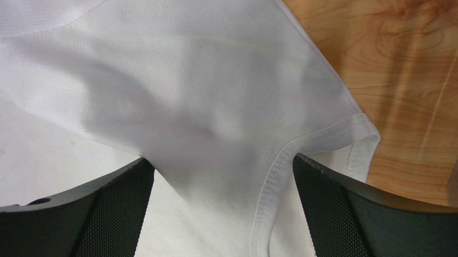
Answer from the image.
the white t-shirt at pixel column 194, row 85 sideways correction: Left by 2 centimetres
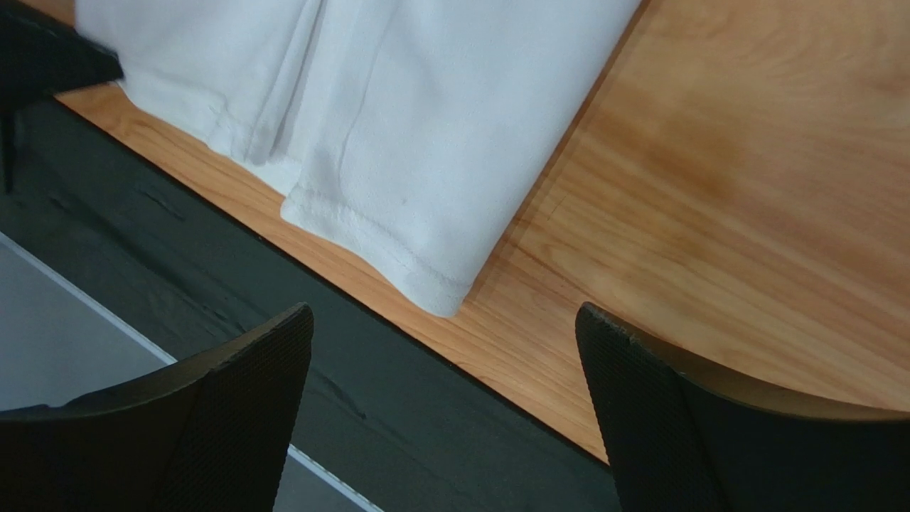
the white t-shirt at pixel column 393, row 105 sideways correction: Left by 2 centimetres
